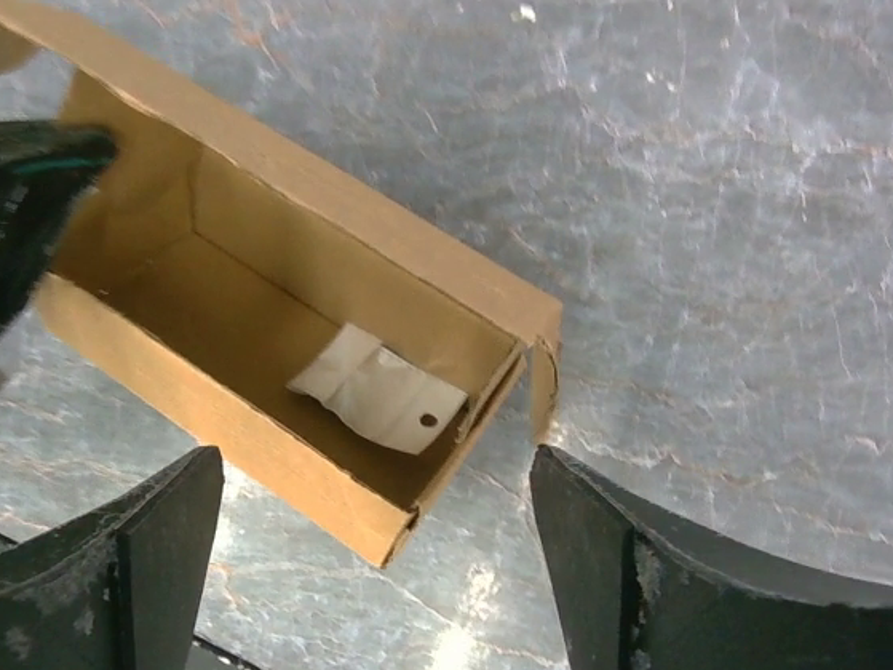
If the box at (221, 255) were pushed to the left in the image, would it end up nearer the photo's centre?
No
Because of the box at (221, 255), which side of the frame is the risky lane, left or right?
Left
